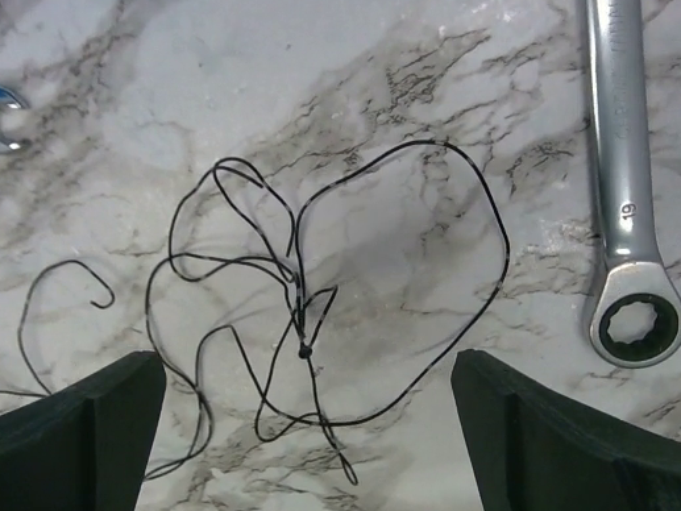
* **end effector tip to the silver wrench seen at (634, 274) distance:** 5.3 in
